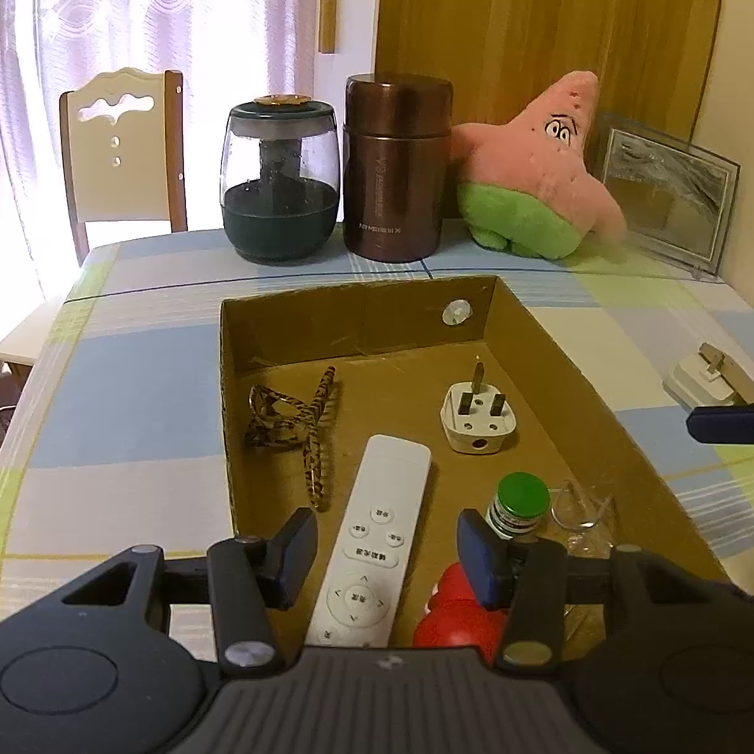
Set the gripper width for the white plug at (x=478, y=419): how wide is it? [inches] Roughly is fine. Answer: 2 in
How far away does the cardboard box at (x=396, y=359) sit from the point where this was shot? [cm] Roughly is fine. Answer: 37 cm
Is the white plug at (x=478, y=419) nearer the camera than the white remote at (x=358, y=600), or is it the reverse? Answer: the white remote
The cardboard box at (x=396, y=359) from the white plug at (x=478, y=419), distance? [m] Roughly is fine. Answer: 0.10 m
